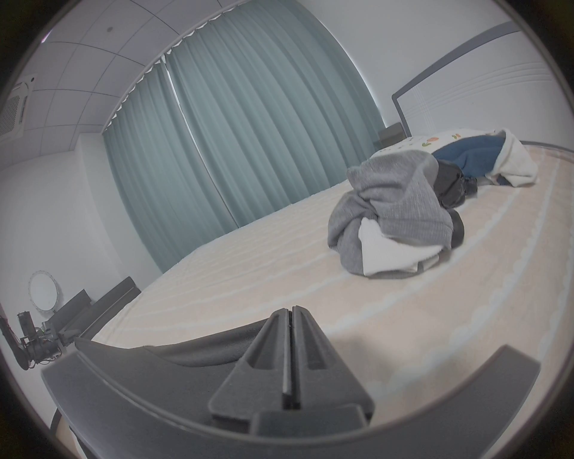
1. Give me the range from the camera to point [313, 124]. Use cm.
120.6 cm
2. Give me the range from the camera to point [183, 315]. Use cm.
30.8 cm
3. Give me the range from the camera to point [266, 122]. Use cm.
121.5 cm
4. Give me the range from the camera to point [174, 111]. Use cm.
118.3 cm
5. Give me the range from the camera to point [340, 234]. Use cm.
27.3 cm
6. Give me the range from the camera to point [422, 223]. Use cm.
12.9 cm
